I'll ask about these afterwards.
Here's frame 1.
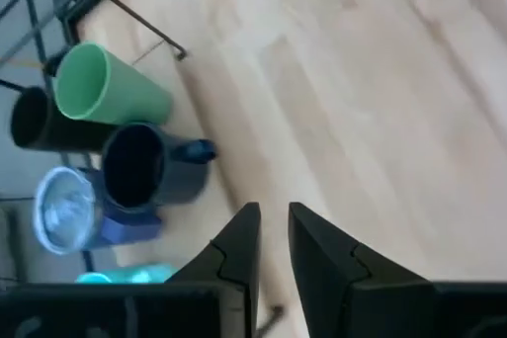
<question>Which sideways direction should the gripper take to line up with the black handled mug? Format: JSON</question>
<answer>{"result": "left"}</answer>
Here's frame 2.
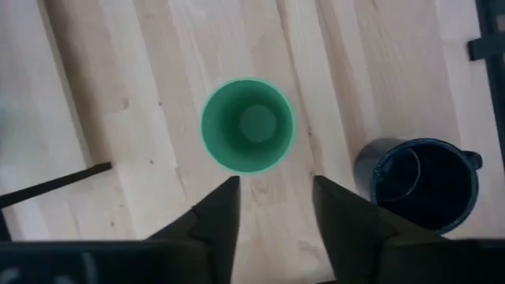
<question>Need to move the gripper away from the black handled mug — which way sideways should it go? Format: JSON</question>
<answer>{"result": "left"}</answer>
